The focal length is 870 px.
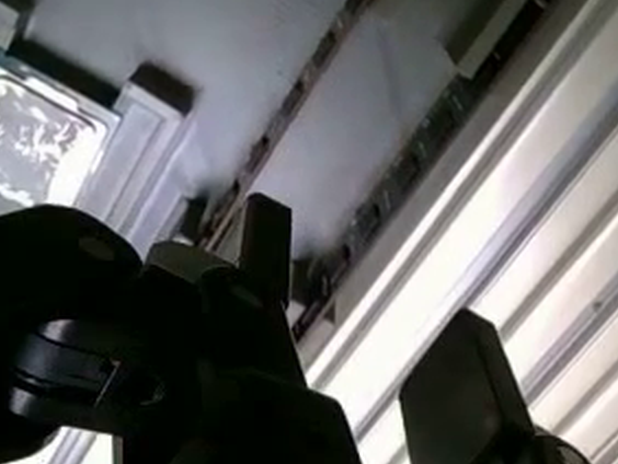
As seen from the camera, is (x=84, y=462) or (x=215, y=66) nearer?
(x=215, y=66)

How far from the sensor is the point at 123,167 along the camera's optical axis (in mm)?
240

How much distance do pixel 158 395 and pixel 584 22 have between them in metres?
0.178

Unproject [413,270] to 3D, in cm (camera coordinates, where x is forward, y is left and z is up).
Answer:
(26.8, -3.2, -1.2)

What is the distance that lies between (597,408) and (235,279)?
0.205 metres

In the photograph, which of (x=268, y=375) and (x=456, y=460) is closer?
(x=268, y=375)

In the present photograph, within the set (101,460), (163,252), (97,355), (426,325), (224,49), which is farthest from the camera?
(101,460)

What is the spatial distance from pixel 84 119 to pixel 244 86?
0.043 metres

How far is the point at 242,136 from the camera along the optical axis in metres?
0.244

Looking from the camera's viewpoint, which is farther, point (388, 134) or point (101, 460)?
point (101, 460)

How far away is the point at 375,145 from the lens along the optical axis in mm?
245

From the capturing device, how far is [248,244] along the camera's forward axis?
0.133 meters

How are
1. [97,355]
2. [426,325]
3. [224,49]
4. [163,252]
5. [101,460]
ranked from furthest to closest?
[101,460]
[426,325]
[224,49]
[163,252]
[97,355]

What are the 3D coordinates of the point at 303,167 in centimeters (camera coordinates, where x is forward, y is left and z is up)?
(24.7, 0.1, 1.8)

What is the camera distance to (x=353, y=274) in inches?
10.31

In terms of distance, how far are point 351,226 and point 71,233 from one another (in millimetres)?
151

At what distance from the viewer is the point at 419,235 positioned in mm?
262

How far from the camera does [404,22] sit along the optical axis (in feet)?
0.758

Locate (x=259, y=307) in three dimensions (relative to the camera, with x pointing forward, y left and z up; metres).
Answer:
(0.117, 0.007, -0.010)

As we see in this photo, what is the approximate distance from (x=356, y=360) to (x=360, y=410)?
0.066 feet

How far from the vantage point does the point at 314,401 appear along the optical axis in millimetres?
95

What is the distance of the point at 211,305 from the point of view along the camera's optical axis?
0.366 feet
